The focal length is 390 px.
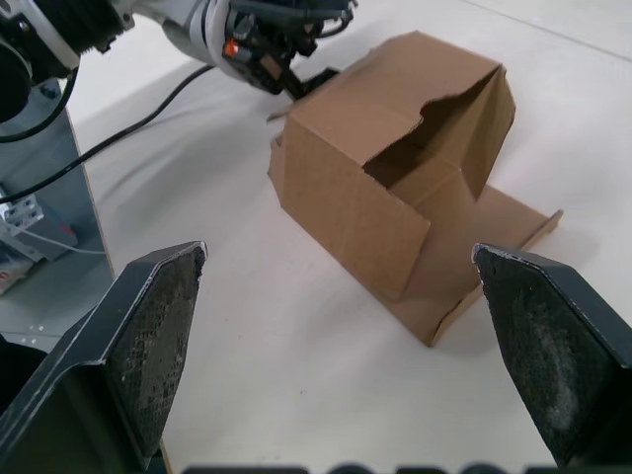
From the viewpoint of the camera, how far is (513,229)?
222mm

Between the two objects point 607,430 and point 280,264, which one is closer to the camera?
point 607,430

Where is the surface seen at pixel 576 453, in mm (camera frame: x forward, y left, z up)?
(65, -43, -36)

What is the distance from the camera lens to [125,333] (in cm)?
6.1

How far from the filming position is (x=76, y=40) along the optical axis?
245 mm

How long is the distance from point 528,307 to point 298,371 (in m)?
0.15

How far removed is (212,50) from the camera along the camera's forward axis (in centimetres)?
24.0

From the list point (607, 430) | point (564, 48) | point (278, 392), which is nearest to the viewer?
point (607, 430)

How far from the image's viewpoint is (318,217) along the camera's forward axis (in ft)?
0.77

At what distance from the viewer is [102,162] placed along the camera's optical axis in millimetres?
338

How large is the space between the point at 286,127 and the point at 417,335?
134mm

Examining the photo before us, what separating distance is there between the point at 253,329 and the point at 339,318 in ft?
0.17

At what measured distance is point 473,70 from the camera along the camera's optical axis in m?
0.21

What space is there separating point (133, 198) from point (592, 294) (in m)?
0.31

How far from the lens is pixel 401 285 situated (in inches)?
8.06

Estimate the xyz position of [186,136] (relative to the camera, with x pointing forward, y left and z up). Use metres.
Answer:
(0.330, 0.112, 0.085)

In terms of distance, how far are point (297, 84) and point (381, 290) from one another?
149mm

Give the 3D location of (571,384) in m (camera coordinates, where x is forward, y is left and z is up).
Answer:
(0.066, -0.043, -0.025)

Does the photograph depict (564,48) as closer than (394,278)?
No

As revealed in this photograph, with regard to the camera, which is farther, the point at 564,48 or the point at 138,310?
the point at 564,48

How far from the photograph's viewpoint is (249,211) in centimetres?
27.2

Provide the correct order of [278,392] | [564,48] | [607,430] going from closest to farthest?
[607,430], [278,392], [564,48]

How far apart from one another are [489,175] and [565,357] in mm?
189
